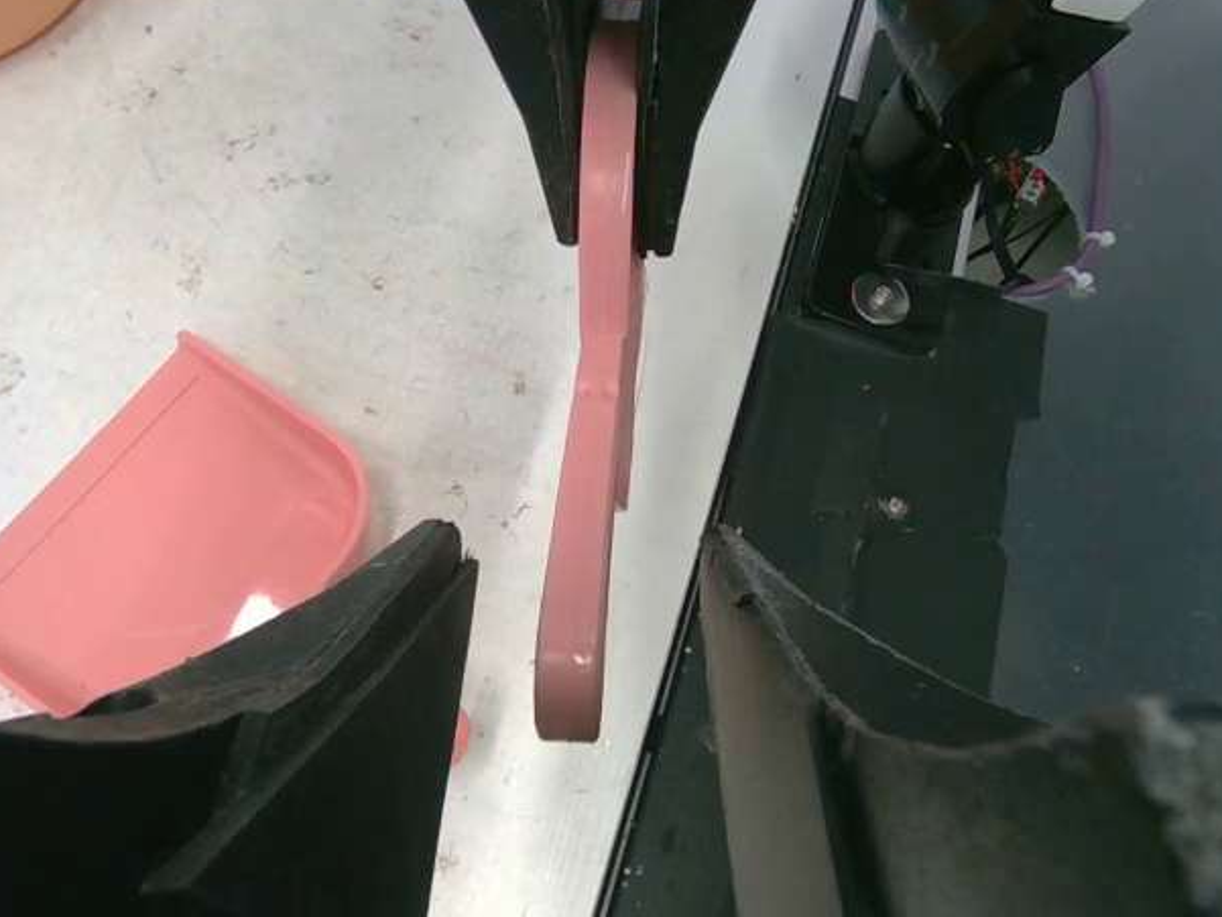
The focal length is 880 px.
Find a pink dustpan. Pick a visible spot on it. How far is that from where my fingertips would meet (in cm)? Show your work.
Where the fingertips would meet: at (578, 540), depth ≈ 14.9 cm
Pink dustpan: at (198, 519), depth ≈ 35.4 cm
Forward = object depth - fingertip depth = 35.4 - 14.9 = 20.5 cm
Right of the fingertips ≈ -16.1 cm
Down from the fingertips ≈ 1.5 cm
Straight-line distance = sqrt(forward^2 + right^2 + down^2) = sqrt(20.5^2 + (-16.1)^2 + 1.5^2) = 26.1 cm
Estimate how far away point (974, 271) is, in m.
0.460
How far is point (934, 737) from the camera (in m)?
0.065
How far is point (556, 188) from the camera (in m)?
0.186
